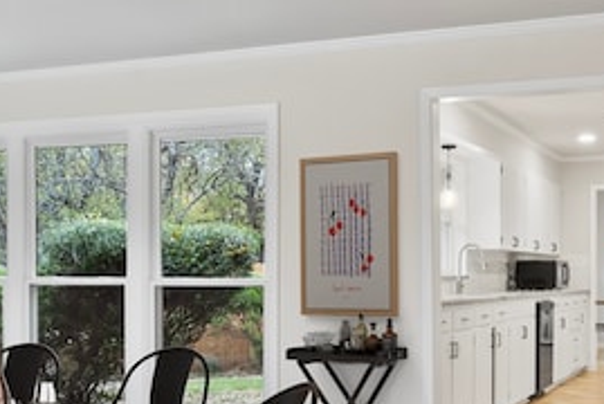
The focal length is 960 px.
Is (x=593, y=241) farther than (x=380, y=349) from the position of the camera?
Yes

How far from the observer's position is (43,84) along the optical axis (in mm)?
6951

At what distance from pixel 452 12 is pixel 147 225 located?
2.58 metres

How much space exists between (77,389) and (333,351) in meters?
2.14

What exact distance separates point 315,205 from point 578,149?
5.77 m

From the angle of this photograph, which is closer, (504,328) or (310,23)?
(310,23)

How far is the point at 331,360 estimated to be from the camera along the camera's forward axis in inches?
217

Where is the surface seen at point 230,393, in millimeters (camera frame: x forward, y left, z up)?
(6319, 467, -1266)

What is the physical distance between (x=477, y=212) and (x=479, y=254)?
43 centimetres

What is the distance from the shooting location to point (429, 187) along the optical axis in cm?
562

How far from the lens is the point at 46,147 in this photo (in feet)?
23.0

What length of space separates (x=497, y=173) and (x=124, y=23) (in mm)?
4073

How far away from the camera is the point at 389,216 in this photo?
5.69m

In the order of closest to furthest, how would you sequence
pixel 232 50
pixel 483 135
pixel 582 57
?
pixel 582 57 < pixel 232 50 < pixel 483 135

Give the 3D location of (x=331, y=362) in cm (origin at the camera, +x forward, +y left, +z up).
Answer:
(569, -18, -96)

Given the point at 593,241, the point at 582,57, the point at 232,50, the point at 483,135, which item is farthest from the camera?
the point at 593,241

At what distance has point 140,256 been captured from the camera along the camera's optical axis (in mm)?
6556

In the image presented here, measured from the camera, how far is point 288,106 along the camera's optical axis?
6.08m

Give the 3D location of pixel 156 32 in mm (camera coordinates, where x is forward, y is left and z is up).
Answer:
(5806, 828, 973)

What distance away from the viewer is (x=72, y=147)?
22.6 ft

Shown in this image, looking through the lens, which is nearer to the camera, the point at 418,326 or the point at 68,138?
the point at 418,326

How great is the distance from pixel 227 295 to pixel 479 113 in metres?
2.92

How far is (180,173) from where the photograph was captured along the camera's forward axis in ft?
21.4
